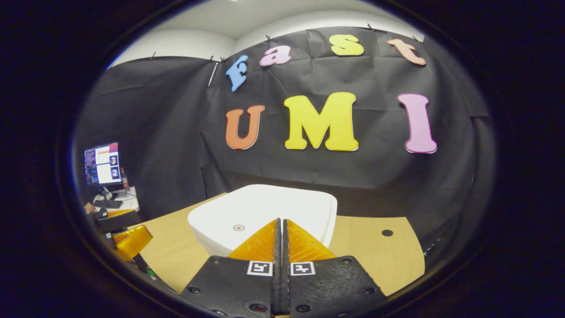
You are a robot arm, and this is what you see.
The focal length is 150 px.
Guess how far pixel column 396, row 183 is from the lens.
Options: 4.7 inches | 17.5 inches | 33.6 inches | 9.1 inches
17.5 inches
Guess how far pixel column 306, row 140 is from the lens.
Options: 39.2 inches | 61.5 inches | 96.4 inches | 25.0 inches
25.0 inches
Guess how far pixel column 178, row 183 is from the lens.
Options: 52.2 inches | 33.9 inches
33.9 inches
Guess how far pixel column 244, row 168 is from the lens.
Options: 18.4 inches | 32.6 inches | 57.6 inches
32.6 inches
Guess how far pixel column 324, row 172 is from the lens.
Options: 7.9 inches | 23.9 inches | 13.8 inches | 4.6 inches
23.9 inches
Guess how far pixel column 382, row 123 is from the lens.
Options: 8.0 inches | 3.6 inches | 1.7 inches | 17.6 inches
17.6 inches
